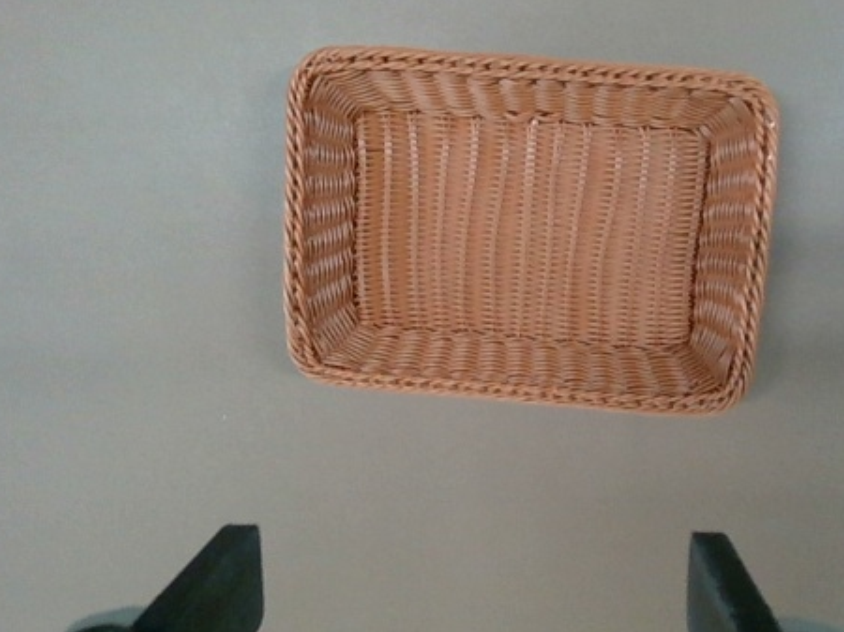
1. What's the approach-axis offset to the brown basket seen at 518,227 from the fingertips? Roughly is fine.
about 0.42 meters
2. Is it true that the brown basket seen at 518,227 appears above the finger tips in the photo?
yes
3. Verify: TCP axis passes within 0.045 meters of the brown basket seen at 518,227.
no
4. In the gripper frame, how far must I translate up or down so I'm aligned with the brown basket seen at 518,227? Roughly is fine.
up: 0.08 meters
